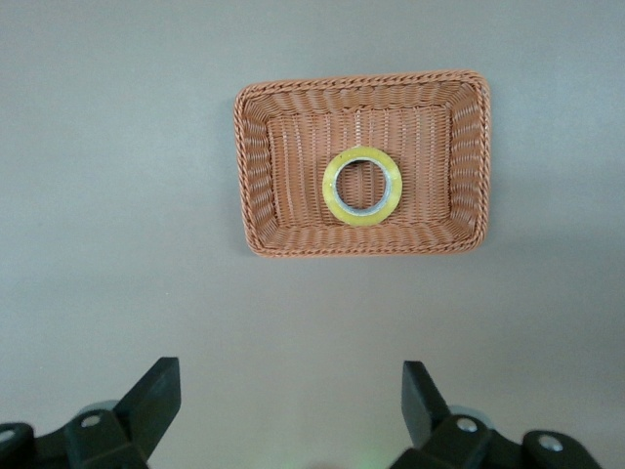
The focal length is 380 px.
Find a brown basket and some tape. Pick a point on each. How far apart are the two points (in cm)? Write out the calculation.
Brown basket: at (428, 119), depth ≈ 55.6 cm
Tape: at (358, 217), depth ≈ 54.6 cm
Offset across the image ≈ 17.8 cm
Depth offset = 55.6 - 54.6 = 1.0 cm
Straight-line distance = √(offset across the image² + depth offset²) = √(17.8² + 1.0²) = 17.8 cm
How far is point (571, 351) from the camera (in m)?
0.613
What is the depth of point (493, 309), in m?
0.610
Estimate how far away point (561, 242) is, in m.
0.581
